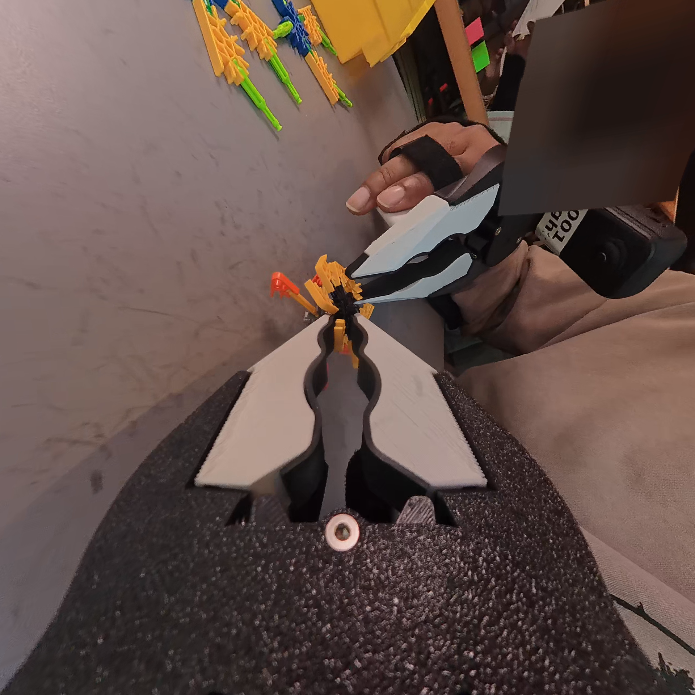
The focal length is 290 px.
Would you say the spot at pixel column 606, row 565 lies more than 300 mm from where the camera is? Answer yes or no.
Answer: no
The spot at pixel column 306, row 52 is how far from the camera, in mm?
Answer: 235 mm
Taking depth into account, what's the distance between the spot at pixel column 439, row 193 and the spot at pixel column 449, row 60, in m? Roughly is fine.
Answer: 0.67 m
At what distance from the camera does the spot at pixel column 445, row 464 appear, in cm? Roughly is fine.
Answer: 7 cm
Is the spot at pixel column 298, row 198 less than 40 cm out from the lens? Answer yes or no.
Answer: yes
